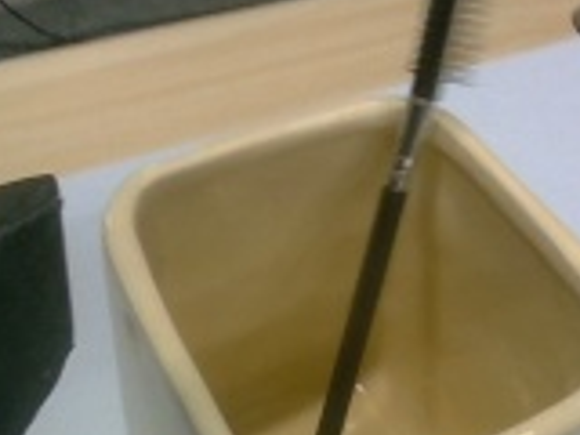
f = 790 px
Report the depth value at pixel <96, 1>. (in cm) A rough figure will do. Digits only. 146
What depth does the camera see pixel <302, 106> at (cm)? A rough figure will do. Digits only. 37
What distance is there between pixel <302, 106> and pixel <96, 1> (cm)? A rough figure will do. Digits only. 121
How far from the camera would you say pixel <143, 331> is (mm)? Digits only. 133
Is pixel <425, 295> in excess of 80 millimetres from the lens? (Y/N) Y
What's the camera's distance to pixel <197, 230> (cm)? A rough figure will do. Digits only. 17
